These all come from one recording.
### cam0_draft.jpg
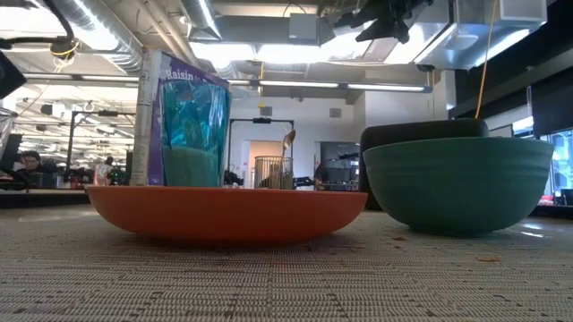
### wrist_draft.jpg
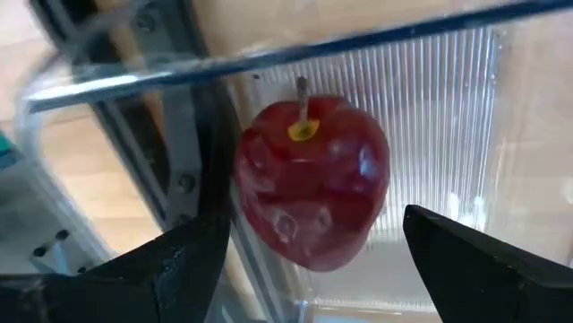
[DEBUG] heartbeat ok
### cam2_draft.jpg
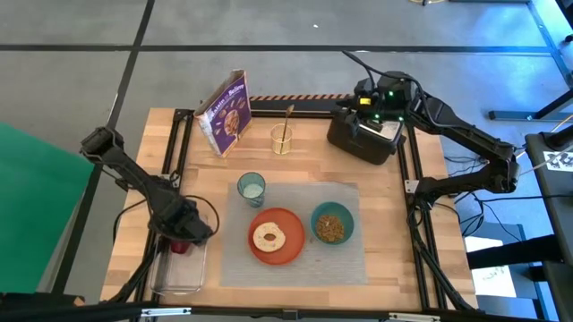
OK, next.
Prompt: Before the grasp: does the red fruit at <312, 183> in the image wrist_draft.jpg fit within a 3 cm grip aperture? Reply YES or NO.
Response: NO.

